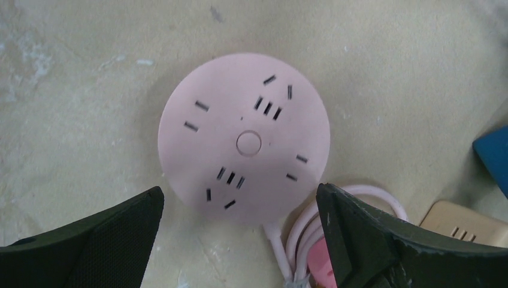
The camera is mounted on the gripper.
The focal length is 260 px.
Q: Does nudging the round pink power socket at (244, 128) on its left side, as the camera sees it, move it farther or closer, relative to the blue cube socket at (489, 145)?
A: Closer
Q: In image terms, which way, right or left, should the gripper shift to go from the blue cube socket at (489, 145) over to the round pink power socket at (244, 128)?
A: Left
